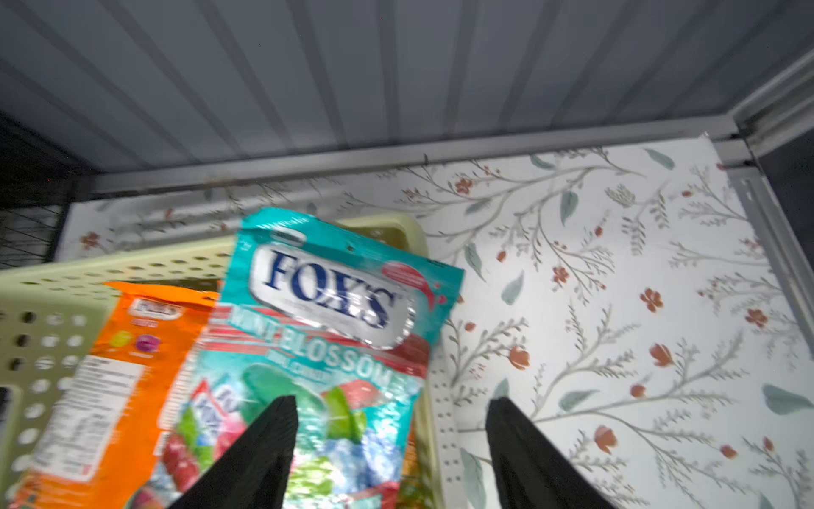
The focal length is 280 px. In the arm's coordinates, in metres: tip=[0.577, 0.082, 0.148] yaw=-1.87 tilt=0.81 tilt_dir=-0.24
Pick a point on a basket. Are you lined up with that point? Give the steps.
Basket: pixel (57, 303)
Going straight down, the gripper lands at: (402, 396)
Offset right in the image ≈ -0.254 m
Offset up in the image ≈ 0.049 m
Image right, in the arm's axes = (cos(yaw), sin(yaw)) = (cos(-1.87), sin(-1.87)) = (-0.295, -0.956)
Image up, in the arm's axes = (-sin(yaw), cos(yaw)) = (0.956, -0.295)
Move = offset right × image right + offset up × image up = -0.254 × (-0.295, -0.956) + 0.049 × (0.956, -0.295) = (0.122, 0.228) m
Target = tip + move = (0.577, 0.082) + (0.122, 0.228) = (0.699, 0.310) m
Length of the move = √(0.122² + 0.228²) = 0.259 m
Lined up (within 0.02 m)? 0.259 ≥ 0.02, so no
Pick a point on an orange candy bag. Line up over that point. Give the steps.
Orange candy bag: pixel (100, 446)
Going straight down, the gripper lands at: (402, 396)
Offset right in the image ≈ -0.182 m
Offset up in the image ≈ -0.032 m
Image right, in the arm's axes = (cos(yaw), sin(yaw)) = (cos(-1.87), sin(-1.87)) = (-0.295, -0.956)
Image up, in the arm's axes = (-sin(yaw), cos(yaw)) = (0.956, -0.295)
Move = offset right × image right + offset up × image up = -0.182 × (-0.295, -0.956) + (-0.032) × (0.956, -0.295) = (0.023, 0.183) m
Target = tip + move = (0.577, 0.082) + (0.023, 0.183) = (0.600, 0.265) m
Length of the move = √(0.023² + 0.183²) = 0.184 m
Lined up to begin with (within 0.02 m)? 0.184 ≥ 0.02, so no
